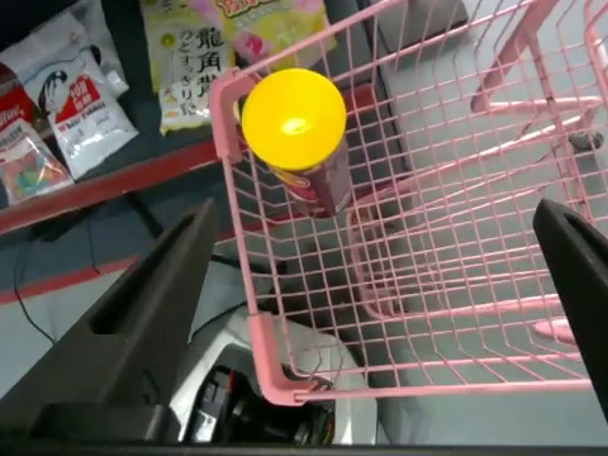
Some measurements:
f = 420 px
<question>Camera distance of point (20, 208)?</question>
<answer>74.2 centimetres</answer>
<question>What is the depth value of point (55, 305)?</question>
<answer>133.9 centimetres</answer>
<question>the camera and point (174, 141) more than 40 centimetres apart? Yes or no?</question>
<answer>yes</answer>
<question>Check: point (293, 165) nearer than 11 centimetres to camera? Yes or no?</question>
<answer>no</answer>
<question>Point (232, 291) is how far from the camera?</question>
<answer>115.5 centimetres</answer>
